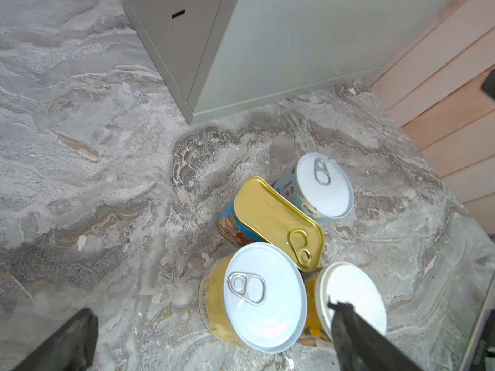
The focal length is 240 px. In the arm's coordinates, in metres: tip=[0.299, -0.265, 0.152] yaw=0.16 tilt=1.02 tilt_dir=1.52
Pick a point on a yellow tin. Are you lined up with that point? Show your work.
Yellow tin: at (260, 217)
Spot straight below the gripper: (158, 325)
Offset right in the picture ≈ 0.083 m
Offset up in the picture ≈ 0.084 m
Picture right, in the arm's axes = (cos(yaw), sin(yaw)) = (cos(0.16), sin(0.16)) = (0.987, 0.159)
Picture up, in the arm's axes = (-sin(yaw), cos(yaw)) = (-0.159, 0.987)
Move = offset right * picture right + offset up * picture up = 0.083 * (0.987, 0.159) + 0.084 * (-0.159, 0.987) = (0.069, 0.096) m
Goal = tip + move = (0.299, -0.265) + (0.069, 0.096) = (0.368, -0.169) m
Distance to move = sqrt(0.069^2 + 0.096^2) = 0.118 m
Lined up (within 0.02 m)? 0.118 >= 0.02, so no
